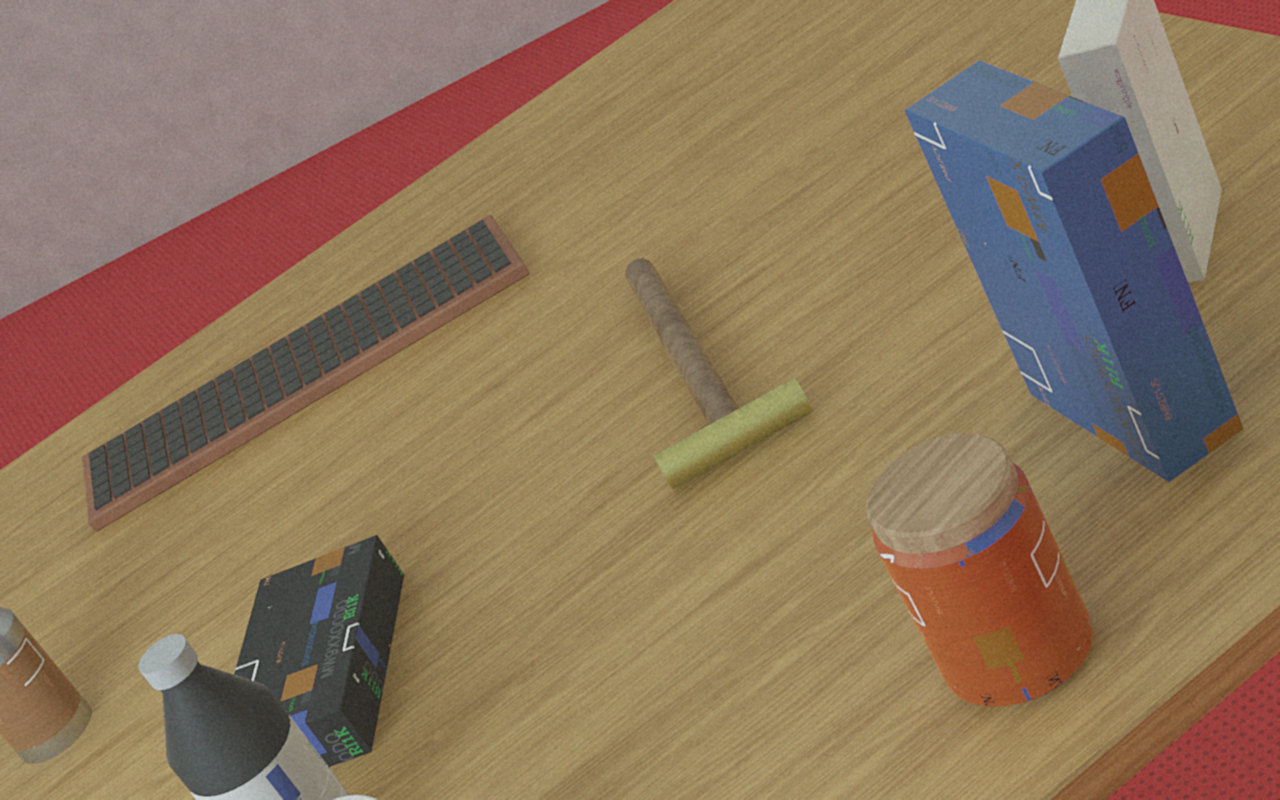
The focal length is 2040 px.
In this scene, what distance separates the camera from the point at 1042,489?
4.001 ft

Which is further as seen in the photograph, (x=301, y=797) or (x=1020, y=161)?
(x=301, y=797)

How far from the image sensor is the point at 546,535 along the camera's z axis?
1.425 m

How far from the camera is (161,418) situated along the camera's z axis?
1.839 m

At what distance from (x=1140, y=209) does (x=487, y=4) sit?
3863 mm

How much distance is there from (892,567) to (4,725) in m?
0.737

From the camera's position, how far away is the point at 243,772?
3.721 feet

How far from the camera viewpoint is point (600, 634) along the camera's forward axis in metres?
1.305

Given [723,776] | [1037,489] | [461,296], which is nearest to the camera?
[723,776]

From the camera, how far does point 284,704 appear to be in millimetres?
1328

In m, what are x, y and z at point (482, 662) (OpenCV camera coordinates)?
(-0.104, 0.173, 1.339)

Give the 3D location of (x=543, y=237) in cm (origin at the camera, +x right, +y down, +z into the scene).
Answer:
(-8.6, -14.5, 181.2)

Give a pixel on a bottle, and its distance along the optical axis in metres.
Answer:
(231, 733), 1.130 metres

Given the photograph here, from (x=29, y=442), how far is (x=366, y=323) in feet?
9.003

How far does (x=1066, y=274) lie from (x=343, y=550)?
582 mm

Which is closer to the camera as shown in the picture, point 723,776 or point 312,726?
point 723,776

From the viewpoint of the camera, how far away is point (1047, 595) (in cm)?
105.4

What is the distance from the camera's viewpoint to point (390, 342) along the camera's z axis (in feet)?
5.751
